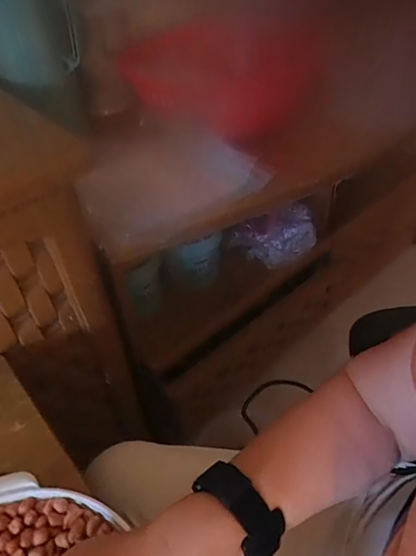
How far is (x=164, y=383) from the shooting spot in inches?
29.54

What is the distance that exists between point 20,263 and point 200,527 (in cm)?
32.8

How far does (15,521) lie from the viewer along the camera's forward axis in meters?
0.326

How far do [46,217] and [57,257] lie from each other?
0.053 metres

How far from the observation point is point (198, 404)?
80.4 centimetres

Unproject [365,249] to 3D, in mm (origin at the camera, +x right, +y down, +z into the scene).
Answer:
(422, -77, 1137)

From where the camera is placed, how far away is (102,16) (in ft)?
2.286

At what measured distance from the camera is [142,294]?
0.759 m

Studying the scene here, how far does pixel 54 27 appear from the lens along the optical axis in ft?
1.907

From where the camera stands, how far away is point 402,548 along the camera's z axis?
0.735 feet

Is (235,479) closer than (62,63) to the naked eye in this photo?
Yes

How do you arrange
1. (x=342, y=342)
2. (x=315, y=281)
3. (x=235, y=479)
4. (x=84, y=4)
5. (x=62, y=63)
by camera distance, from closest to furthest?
1. (x=235, y=479)
2. (x=62, y=63)
3. (x=84, y=4)
4. (x=315, y=281)
5. (x=342, y=342)

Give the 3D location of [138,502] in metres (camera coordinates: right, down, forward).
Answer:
(-0.069, 0.221, 0.416)

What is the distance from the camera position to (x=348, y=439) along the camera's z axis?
30.4 centimetres

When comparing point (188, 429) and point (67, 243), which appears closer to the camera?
point (67, 243)

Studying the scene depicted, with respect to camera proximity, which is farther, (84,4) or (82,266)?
(84,4)

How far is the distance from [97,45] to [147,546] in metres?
0.774

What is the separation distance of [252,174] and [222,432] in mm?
499

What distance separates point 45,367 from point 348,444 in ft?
1.334

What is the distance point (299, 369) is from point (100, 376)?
534 mm

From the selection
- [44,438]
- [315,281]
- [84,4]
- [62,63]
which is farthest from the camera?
[315,281]

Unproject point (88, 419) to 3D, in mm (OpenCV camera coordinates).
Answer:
(-202, 238, 714)

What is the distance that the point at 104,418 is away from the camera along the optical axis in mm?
727
